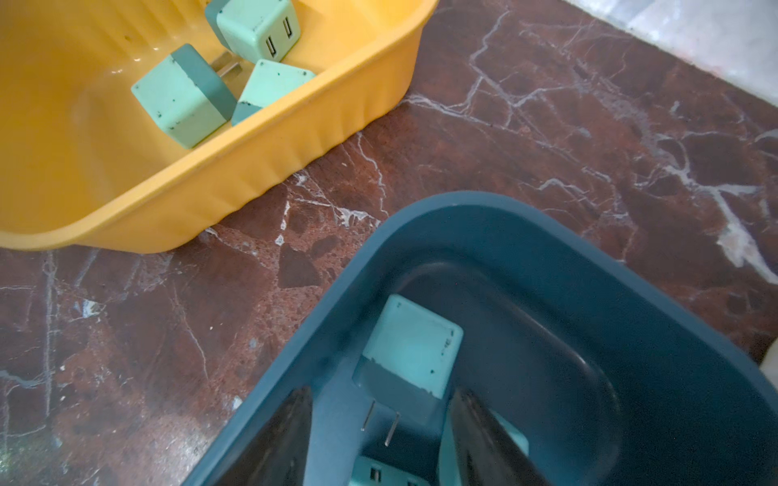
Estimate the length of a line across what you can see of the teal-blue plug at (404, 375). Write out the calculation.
Real span ≈ 4.2 cm
Edges: (361, 355), (444, 394)
Span in the image = √((444 − 361)² + (394 − 355)²) = 92 px
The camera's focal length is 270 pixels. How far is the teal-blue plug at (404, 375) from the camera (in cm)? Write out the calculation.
Depth = focal length × real span ÷ span in the image = 270 × 4.2 ÷ 92 = 12.3 cm
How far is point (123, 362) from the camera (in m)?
0.160
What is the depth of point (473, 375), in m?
0.149
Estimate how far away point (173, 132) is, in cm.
16.6
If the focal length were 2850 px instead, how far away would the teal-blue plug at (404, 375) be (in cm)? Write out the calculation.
Depth = focal length × real span ÷ span in the image = 2850 × 4.2 ÷ 92 = 130.1 cm
